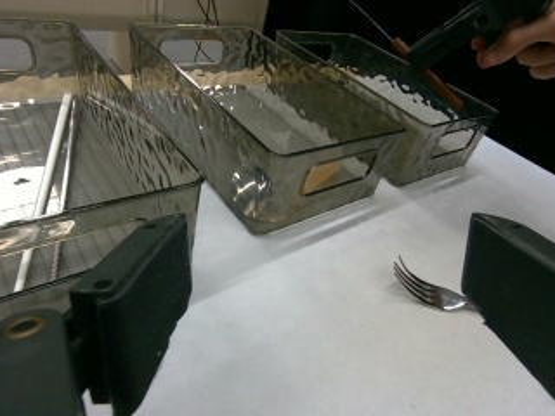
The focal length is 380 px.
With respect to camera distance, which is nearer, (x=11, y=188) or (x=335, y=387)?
(x=335, y=387)

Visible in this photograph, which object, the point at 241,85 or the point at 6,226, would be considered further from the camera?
the point at 241,85

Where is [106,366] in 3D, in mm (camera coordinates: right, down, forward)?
(-29, 27, 66)

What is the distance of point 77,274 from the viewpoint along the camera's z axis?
20.2cm

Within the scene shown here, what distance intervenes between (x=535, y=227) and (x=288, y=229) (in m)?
0.28

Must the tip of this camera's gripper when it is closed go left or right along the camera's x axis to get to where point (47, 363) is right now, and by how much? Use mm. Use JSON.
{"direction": "left", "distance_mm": 48}

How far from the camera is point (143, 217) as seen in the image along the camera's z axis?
20.2 cm

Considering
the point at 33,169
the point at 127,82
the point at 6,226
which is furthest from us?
the point at 127,82

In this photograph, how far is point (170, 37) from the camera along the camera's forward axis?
0.42 metres

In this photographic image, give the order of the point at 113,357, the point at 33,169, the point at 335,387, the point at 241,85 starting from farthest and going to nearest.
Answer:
the point at 241,85 → the point at 33,169 → the point at 335,387 → the point at 113,357

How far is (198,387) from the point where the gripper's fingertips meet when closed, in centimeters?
13.5

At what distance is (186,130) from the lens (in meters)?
0.34

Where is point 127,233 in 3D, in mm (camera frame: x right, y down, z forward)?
(-105, 18, 270)

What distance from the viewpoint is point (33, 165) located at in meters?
0.30

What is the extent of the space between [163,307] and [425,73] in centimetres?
37.9

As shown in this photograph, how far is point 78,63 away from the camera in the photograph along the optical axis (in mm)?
364

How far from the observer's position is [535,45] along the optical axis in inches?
12.67

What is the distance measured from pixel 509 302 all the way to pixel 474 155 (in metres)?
0.49

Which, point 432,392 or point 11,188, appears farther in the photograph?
point 11,188

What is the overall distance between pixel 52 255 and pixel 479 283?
0.24 meters

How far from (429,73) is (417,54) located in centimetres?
2.8

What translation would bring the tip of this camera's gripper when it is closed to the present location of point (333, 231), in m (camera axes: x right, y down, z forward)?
(0.033, 0.012, 0.208)

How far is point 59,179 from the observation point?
29.8cm

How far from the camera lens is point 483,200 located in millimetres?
416

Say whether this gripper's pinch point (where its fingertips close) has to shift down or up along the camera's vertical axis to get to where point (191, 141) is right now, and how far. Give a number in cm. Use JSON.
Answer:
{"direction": "up", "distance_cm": 6.7}

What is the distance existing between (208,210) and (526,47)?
0.32 meters

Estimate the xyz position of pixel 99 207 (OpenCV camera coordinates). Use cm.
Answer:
(-8.3, 0.0, 18.2)
